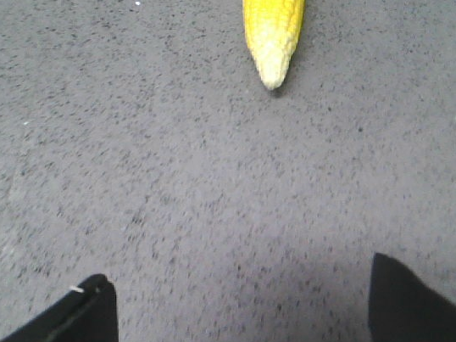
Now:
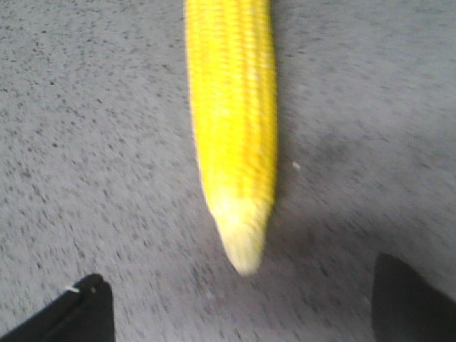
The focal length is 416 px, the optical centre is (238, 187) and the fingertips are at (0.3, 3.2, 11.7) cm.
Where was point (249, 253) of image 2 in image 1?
[278, 70]
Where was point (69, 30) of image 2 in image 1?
out of view
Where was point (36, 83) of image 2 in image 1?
out of view
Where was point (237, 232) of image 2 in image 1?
[271, 53]
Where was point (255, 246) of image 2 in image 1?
[282, 66]
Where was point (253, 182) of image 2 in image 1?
[287, 19]
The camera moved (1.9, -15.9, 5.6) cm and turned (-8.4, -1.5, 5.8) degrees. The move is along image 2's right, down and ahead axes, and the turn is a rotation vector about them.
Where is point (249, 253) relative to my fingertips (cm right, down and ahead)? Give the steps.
Match in image 1: (278, 70)
Lens distortion: small
Without the rotation = (278, 70) rotated by (8.4, 1.5, -5.8) degrees = (276, -4)
Parallax in y = -4 - 253 = -257 px
Pixels from centre = -4 - 187 = -191 px
Depth = (focal length * move down - pixels from centre * move ahead) / parallax = (416 * (-15.9) - (-191) * 5.6) / (-257) = (-6614.4 - (-1069.6)) / (-257) = -5544.8 / (-257) = 21.6 cm
Right of the camera = (x - centre x) * depth / focal length = (249 - 238) * 21.6 / 416 = 0.6 cm
Down from the camera = (y - centre y) * depth / focal length = (253 - 187) * 21.6 / 416 = 3.4 cm
From the fingertips = (right, down, depth) - fingertips = (0.6, 3.4, 21.6) - (0.3, 3.2, 11.7) = (0.3, 0.2, 9.9) cm
Between the fingers? no
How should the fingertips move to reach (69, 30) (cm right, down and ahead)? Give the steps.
Match in image 1: out of view, so can't triangulate
Estimated depth: about 28.2 cm
Right of the camera: about -11.3 cm
Down from the camera: about -10.5 cm
From the fingertips = (right, down, depth) - fingertips = (-11.3, -10.5, 28.2) - (0.3, 3.2, 11.7) = (-11.6, -13.7, 16.5) cm
Between the fingers? no
